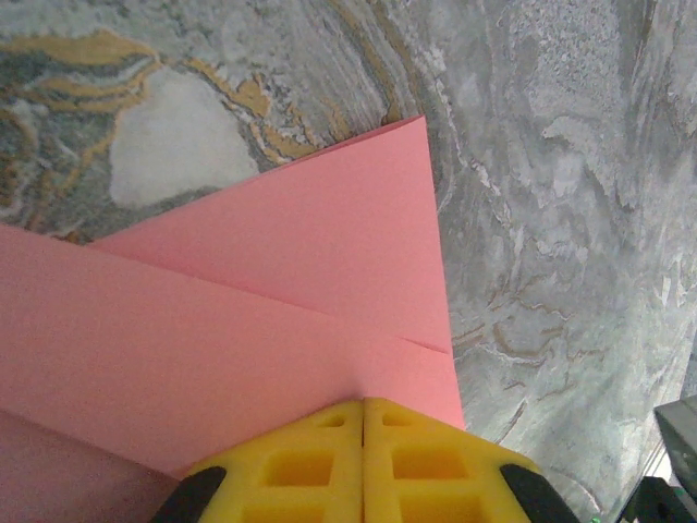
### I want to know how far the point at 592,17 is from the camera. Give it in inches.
5.4

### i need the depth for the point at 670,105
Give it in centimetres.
22.1

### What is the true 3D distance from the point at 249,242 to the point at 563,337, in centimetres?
15.8

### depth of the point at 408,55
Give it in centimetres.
8.4

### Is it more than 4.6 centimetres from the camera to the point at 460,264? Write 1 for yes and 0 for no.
1

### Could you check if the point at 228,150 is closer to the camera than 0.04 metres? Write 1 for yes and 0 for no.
0

